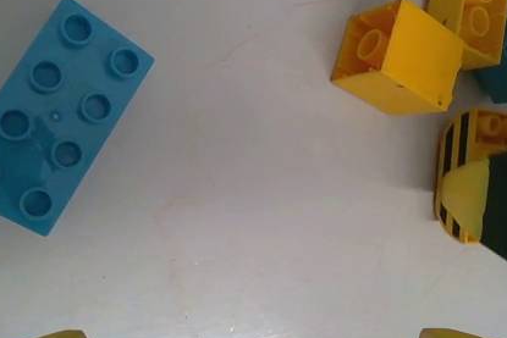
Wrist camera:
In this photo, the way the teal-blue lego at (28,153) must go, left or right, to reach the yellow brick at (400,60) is right.
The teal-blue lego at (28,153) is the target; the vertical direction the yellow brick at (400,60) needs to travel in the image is down.
